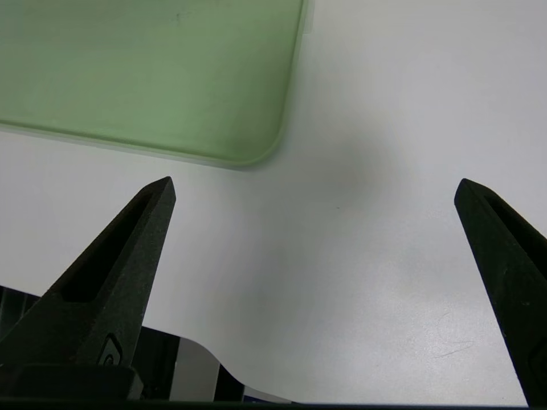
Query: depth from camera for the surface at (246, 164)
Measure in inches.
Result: The surface at (246, 164) lies at roughly 11.4 inches from the camera.
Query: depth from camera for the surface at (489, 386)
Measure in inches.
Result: The surface at (489, 386) lies at roughly 9.7 inches from the camera.
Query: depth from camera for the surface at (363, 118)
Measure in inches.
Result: The surface at (363, 118) lies at roughly 10.7 inches from the camera.
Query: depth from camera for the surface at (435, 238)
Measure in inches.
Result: The surface at (435, 238) lies at roughly 10.1 inches from the camera.
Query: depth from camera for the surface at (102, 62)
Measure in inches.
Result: The surface at (102, 62) lies at roughly 12.6 inches from the camera.
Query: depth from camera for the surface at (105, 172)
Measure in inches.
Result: The surface at (105, 172) lies at roughly 12.6 inches from the camera.
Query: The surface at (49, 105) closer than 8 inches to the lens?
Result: No.
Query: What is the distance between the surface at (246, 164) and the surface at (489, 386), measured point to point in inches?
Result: The Euclidean distance from the surface at (246, 164) to the surface at (489, 386) measures 9.2 inches.
